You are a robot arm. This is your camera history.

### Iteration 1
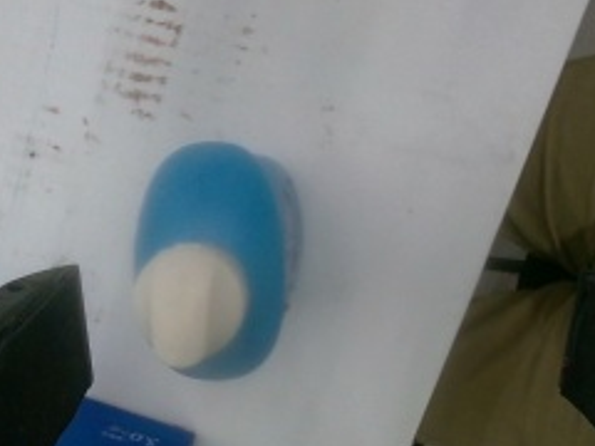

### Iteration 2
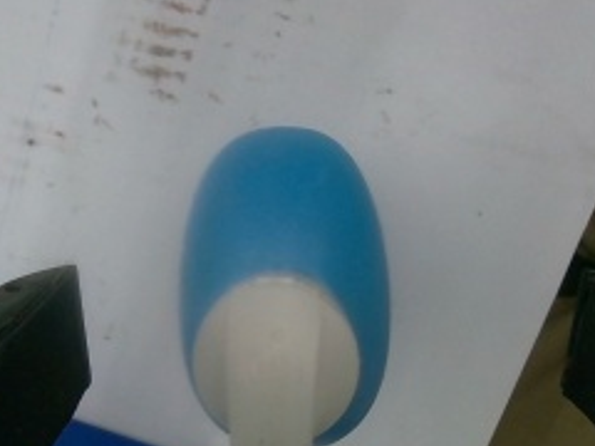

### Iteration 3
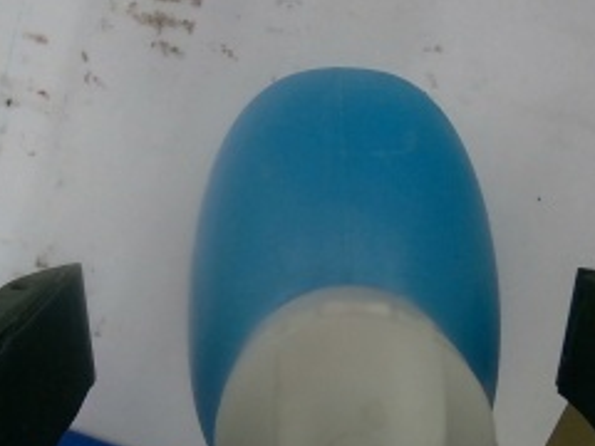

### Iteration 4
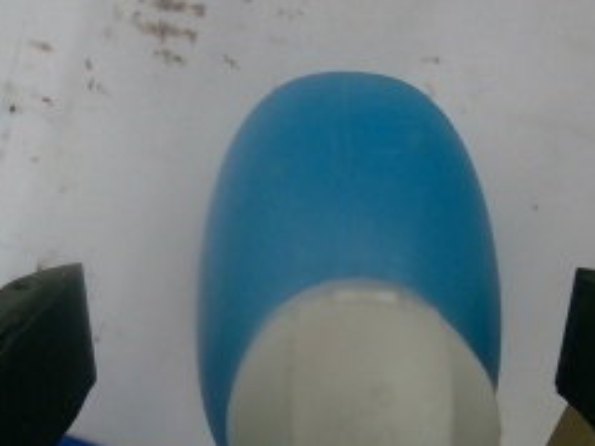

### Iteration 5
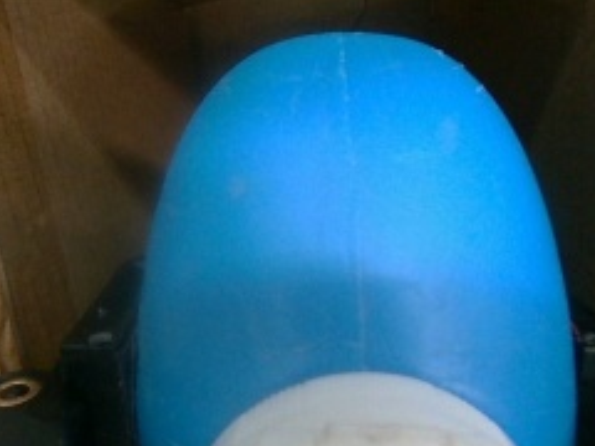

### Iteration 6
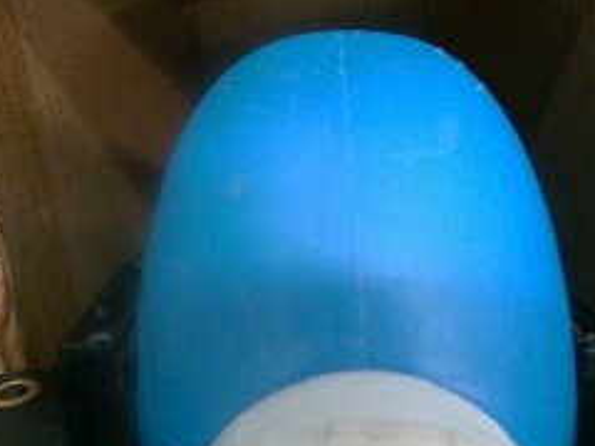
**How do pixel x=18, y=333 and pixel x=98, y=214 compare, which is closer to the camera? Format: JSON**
{"value": "pixel x=18, y=333"}

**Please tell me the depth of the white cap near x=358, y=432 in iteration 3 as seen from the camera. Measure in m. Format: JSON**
{"value_m": 0.054}

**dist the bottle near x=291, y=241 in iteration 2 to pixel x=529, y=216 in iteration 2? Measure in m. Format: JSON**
{"value_m": 0.208}

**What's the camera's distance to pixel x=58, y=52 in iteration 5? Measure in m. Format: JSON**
{"value_m": 0.098}

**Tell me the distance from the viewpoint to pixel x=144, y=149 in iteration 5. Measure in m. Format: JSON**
{"value_m": 0.134}

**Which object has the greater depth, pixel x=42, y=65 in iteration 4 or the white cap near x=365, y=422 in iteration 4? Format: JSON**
{"value": "pixel x=42, y=65 in iteration 4"}

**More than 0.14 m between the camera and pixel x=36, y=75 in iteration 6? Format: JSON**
{"value": false}

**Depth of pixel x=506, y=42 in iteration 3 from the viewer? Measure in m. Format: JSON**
{"value_m": 0.236}

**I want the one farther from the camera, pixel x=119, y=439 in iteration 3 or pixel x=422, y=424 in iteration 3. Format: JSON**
{"value": "pixel x=119, y=439 in iteration 3"}

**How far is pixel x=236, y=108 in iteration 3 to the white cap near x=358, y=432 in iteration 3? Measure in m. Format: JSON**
{"value_m": 0.204}

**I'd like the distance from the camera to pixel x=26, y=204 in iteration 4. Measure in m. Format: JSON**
{"value_m": 0.250}

